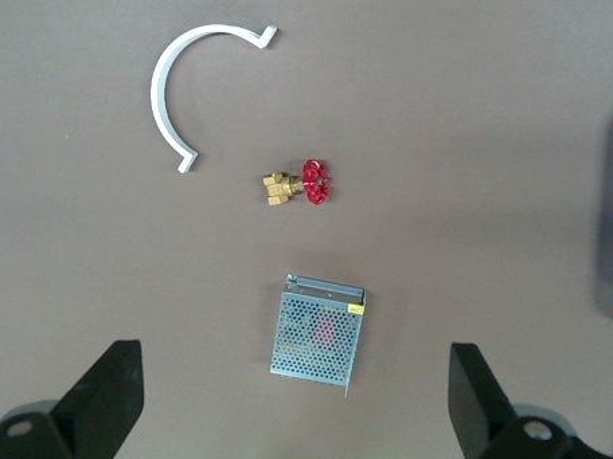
Question: L/R offset to the red-handled brass valve from the tips, in cm? Count left as positive.
Answer: +4.2

Question: What's the approach distance from the fingertips to the red-handled brass valve, in cm?
Answer: 44.4

